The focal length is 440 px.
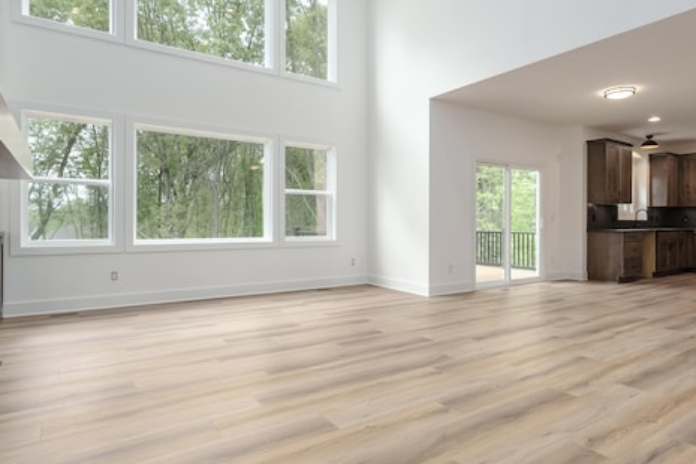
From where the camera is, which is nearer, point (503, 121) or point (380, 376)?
point (380, 376)

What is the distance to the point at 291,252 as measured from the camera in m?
6.23

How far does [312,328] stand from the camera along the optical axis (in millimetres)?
4083

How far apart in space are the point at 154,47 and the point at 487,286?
17.9 feet

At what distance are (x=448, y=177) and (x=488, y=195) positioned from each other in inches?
38.2

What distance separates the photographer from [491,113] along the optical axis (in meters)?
6.53

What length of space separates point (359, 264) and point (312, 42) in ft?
11.3

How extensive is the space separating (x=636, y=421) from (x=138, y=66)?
570 cm

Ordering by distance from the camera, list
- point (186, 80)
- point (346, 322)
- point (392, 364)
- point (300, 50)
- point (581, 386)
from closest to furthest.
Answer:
point (581, 386)
point (392, 364)
point (346, 322)
point (186, 80)
point (300, 50)

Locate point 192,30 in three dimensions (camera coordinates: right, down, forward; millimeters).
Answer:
(-1994, -2594, 5685)

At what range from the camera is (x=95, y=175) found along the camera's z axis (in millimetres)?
5034

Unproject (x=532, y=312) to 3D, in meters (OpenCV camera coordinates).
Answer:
(2.03, 0.88, 4.76)

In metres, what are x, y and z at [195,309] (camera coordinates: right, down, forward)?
(-1.69, 0.86, 4.96)

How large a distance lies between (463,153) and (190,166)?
3.69 meters

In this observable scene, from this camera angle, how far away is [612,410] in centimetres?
226

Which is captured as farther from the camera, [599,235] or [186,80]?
[599,235]

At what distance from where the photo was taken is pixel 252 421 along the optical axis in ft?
7.30

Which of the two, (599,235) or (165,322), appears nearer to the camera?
(165,322)

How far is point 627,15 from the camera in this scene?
3.68 meters

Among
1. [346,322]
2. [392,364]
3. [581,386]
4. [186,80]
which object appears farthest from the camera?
[186,80]

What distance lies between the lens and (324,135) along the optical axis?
255 inches

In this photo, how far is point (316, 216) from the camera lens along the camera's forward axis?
655 cm

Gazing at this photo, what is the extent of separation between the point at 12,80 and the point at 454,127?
16.8 ft
